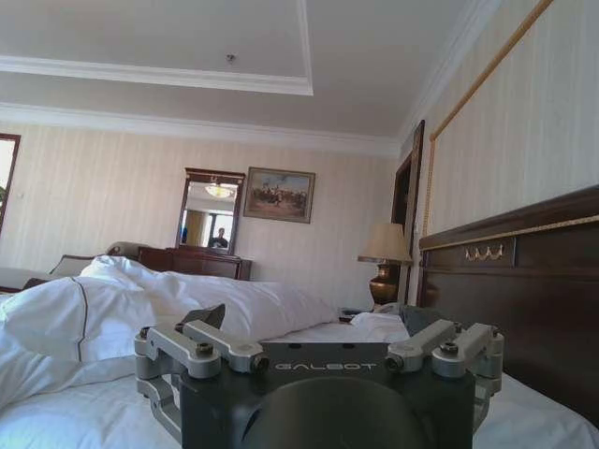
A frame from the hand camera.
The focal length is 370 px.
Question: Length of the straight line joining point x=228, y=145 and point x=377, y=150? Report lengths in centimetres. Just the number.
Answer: 177.4

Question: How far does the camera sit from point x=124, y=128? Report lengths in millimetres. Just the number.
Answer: 4579

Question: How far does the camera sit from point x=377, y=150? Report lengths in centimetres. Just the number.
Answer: 426.6

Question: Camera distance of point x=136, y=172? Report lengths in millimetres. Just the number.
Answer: 4504

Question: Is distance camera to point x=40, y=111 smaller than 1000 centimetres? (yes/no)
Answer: yes

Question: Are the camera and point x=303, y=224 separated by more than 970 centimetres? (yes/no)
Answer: no

